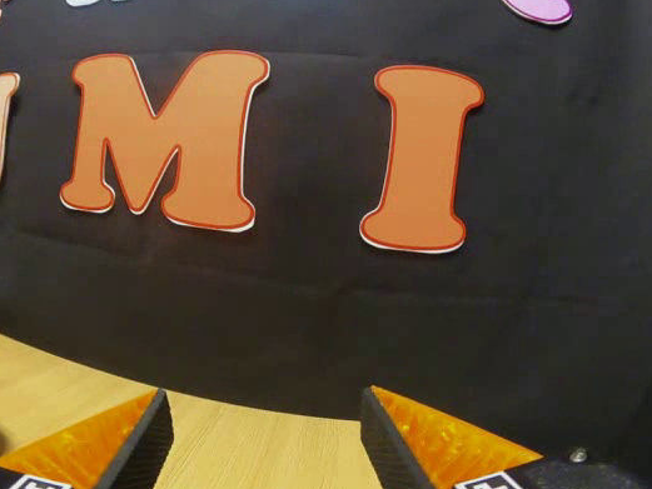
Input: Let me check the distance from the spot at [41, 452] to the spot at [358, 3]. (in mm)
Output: About 674 millimeters, straight-line.
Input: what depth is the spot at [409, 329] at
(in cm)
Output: The depth is 60.8 centimeters.
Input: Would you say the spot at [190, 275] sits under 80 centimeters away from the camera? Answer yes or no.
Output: Yes.
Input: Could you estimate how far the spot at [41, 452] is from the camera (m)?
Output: Estimated at 0.083 meters.
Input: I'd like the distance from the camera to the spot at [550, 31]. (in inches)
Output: Around 19.5 inches.
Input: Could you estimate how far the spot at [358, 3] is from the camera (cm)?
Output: About 51.8 centimeters.
